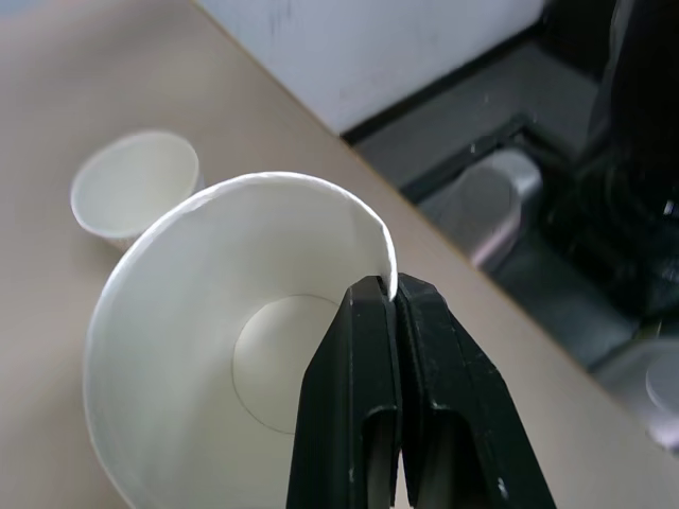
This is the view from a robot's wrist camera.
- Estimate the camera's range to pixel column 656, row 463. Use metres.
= 0.218
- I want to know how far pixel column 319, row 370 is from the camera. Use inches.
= 2.6
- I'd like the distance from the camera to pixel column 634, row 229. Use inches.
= 13.0
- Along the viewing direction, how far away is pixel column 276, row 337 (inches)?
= 6.0
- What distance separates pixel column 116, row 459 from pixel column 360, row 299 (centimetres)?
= 6.0
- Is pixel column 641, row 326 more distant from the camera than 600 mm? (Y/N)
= N
